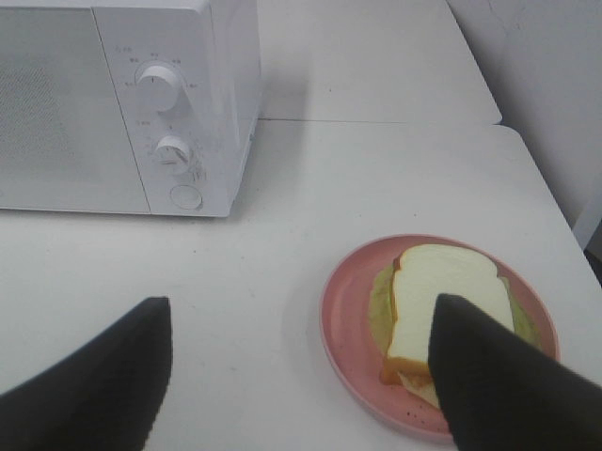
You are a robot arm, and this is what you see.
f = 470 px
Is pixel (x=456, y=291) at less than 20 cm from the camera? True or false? False.
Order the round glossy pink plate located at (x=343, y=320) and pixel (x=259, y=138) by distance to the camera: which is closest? The round glossy pink plate located at (x=343, y=320).
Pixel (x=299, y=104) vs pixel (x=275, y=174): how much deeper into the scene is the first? 14.1 cm.
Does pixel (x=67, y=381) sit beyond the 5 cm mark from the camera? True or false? True.
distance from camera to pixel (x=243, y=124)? 59.0 cm.
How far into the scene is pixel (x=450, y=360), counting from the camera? 10.8 cm.
